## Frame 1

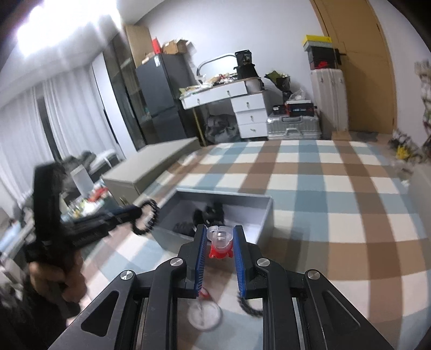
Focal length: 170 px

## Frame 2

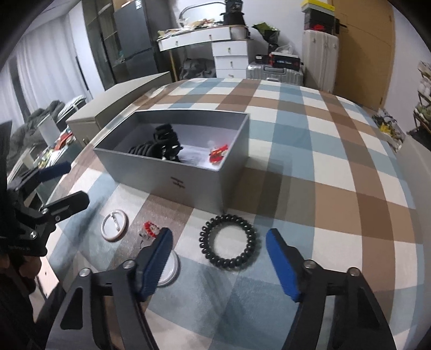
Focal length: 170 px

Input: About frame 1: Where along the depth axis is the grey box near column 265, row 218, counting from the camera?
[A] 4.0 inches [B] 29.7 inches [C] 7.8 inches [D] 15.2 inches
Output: C
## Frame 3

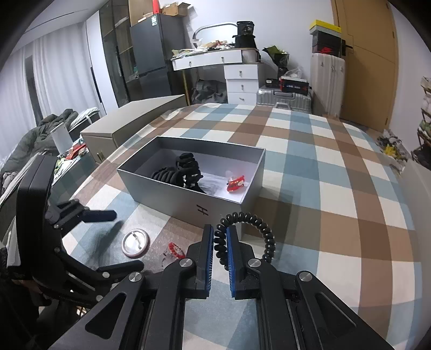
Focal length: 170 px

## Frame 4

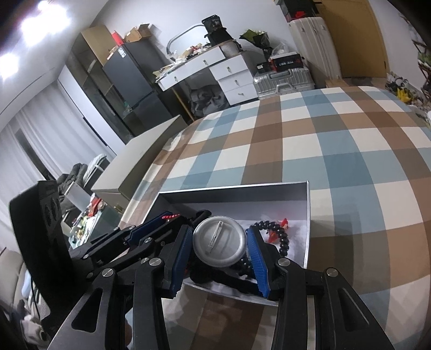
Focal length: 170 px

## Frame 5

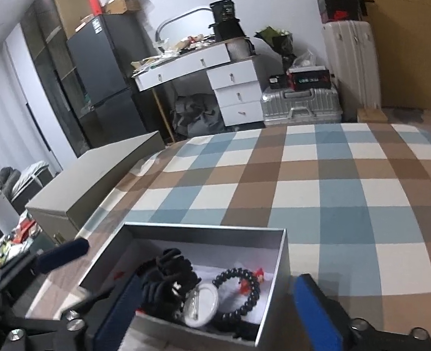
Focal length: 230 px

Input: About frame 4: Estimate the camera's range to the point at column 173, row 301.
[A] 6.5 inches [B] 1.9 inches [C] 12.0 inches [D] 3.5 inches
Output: A
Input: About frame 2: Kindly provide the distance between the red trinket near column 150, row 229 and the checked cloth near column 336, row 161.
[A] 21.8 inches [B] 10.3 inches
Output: B
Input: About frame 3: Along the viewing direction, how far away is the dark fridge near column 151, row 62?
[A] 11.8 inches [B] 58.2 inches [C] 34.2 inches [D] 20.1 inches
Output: B
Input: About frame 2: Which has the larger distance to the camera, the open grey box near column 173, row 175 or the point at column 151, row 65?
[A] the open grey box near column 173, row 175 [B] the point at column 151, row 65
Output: B
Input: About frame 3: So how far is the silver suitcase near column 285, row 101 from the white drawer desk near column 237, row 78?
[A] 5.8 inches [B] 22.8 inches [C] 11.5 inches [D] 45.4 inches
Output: B
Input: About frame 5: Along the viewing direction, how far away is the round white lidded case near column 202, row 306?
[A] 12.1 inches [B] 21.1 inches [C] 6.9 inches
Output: C
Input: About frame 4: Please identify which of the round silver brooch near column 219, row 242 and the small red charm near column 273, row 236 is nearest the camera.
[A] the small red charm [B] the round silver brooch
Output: B
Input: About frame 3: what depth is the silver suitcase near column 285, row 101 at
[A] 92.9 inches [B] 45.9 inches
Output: B
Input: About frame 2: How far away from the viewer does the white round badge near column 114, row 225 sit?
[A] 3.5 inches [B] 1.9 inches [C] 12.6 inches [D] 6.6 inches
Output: D
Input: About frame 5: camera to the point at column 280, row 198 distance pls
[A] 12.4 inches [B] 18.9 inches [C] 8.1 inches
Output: A
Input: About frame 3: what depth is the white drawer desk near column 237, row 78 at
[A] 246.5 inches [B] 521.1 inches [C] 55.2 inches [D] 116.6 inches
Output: C
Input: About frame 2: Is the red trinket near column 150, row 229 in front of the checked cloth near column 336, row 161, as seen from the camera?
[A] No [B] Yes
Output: B
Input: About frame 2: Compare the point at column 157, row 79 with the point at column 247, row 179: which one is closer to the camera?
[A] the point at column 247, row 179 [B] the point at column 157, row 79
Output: A
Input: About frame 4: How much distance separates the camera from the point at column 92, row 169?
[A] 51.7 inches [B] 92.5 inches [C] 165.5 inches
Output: A
